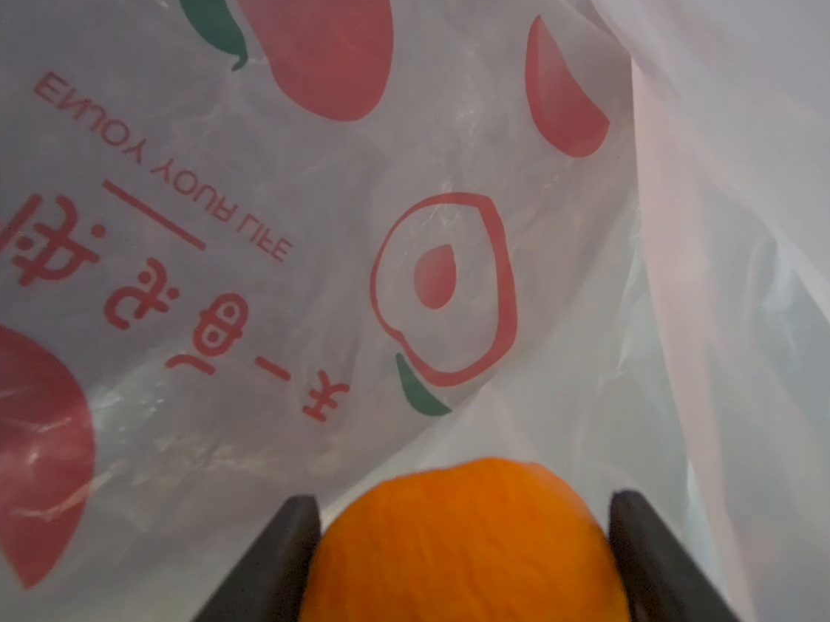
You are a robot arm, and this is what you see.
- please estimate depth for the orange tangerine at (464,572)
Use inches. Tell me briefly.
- Somewhere near 2.8 inches.
